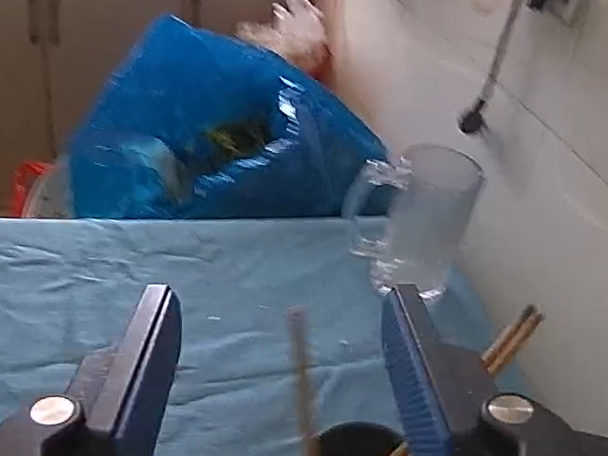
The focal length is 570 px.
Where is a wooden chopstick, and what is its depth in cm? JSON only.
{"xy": [503, 351], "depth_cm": 29.9}
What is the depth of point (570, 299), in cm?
58.9
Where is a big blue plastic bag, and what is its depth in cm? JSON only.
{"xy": [182, 86], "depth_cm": 84.0}
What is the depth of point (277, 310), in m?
0.541
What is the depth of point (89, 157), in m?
0.757
